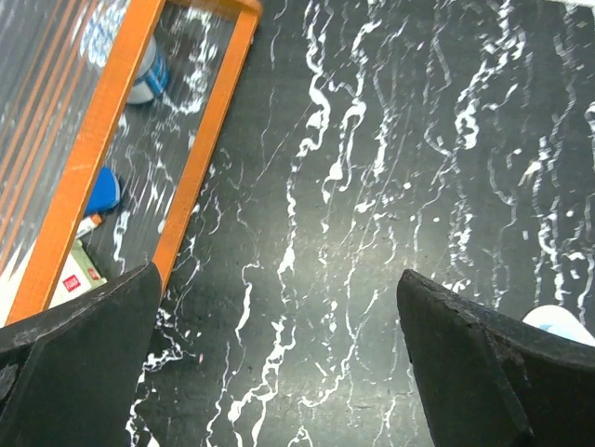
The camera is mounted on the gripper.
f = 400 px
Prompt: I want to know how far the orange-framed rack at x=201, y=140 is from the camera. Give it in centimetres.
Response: Looks like 41.1 cm.

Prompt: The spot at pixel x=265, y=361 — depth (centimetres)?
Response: Roughly 41.3 cm.

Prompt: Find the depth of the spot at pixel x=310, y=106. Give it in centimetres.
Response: Maybe 44.9 cm.

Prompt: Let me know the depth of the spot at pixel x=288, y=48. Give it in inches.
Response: Around 17.9 in.

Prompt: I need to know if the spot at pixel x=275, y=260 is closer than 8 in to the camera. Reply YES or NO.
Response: NO

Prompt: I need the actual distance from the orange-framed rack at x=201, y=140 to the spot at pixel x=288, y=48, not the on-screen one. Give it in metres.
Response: That's roughly 0.149 m.

